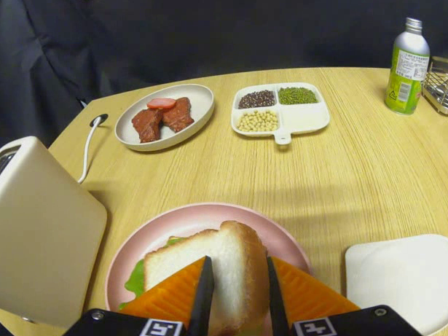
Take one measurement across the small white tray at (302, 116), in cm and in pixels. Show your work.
Real span ≈ 16.4 cm
Edges: (231, 113), (328, 113)
Apparent span = 328 - 231 = 97 px
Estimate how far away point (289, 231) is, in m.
0.240
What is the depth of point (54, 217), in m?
0.182
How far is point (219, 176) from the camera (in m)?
0.318
